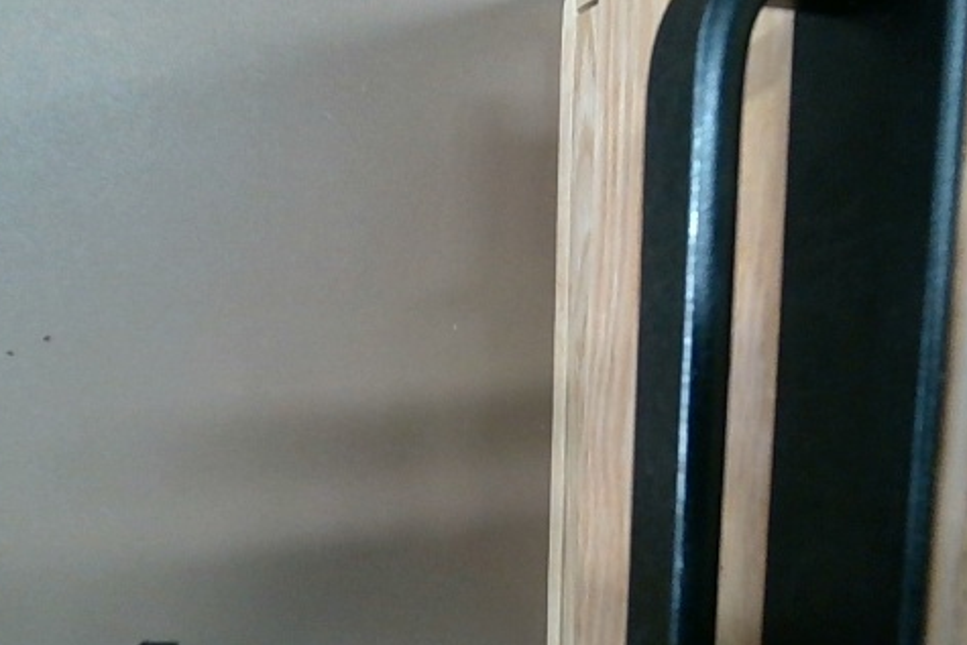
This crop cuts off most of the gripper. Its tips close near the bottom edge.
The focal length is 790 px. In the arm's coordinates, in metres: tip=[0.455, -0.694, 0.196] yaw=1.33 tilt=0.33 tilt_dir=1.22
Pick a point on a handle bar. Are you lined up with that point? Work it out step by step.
Handle bar: pixel (685, 436)
Spot straight below the gripper: (290, 407)
Error right in the image ≈ 0.022 m
Error up in the image ≈ 0.055 m, after correcting for the viewing angle (in raw pixels, the point is below the landing spot)
Image right, in the arm's axes = (cos(yaw), sin(yaw)) = (cos(1.33), sin(1.33)) = (0.238, 0.971)
Image up, in the arm's axes = (-sin(yaw), cos(yaw)) = (-0.971, 0.238)
Move = error right · image right + error up · image up = 0.022 · (0.238, 0.971) + 0.055 · (-0.971, 0.238) = (-0.048, 0.034) m
Goal = tip + move = (0.455, -0.694) + (-0.048, 0.034) = (0.407, -0.660) m
Length of the move = √((-0.048)² + 0.034²) = 0.059 m
Lined up (within 0.02 m)? 0.059 ≥ 0.02, so no
